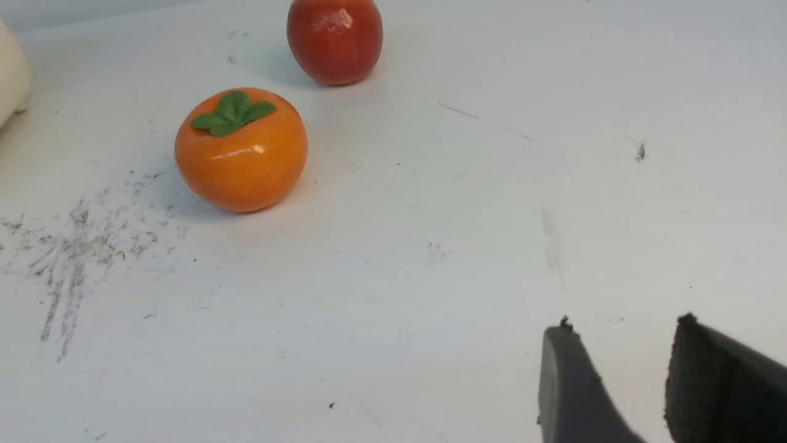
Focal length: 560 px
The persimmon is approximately 82 mm in width.
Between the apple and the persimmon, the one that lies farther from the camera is the apple.
